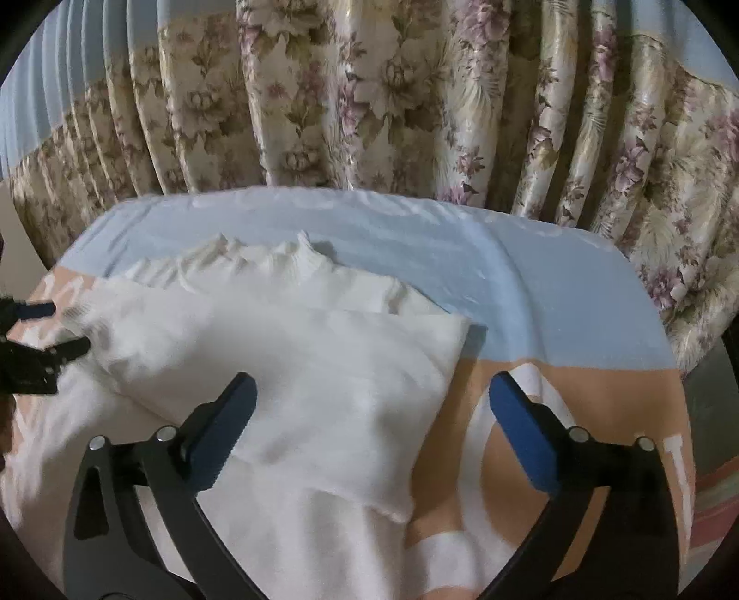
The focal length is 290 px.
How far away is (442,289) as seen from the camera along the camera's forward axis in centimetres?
25.3

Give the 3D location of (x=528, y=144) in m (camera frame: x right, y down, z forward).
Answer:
(0.291, -0.278, 0.412)

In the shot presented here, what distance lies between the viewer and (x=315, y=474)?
0.437 ft

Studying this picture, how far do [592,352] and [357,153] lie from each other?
1.542 feet

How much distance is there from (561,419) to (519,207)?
43.7 centimetres

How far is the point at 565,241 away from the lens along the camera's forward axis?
0.30 meters

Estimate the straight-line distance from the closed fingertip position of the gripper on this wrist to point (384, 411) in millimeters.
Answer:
42

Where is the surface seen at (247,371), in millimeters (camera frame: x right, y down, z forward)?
(-88, 55, 187)

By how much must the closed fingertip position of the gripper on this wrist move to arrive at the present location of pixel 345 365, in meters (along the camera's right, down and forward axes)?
(-0.017, 0.010, 0.053)

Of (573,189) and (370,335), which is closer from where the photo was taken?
(370,335)

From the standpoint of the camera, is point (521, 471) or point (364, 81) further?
point (364, 81)

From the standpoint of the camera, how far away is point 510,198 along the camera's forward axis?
1.694ft

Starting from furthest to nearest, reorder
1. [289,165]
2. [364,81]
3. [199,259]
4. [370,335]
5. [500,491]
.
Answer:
[289,165], [364,81], [199,259], [370,335], [500,491]

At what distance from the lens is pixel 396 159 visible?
533 millimetres

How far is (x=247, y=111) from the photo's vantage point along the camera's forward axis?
0.55 metres

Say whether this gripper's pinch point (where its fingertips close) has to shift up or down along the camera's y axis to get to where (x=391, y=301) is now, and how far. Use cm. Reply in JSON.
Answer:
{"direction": "up", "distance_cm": 3.1}

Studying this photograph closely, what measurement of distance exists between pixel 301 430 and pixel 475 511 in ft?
0.38

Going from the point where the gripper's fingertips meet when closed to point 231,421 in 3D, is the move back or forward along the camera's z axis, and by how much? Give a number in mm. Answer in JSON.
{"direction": "back", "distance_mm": 47}

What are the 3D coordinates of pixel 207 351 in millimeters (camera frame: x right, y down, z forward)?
(-130, 45, 200)

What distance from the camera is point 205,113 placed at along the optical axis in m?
0.48

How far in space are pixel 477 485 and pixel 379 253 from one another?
0.23m

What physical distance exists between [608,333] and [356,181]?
0.48 metres

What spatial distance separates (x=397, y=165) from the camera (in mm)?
547

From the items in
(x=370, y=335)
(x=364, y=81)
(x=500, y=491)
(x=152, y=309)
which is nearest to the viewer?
(x=500, y=491)

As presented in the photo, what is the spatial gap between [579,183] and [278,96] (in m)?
0.61

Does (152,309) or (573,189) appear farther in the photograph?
(573,189)

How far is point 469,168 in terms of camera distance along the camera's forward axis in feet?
1.46
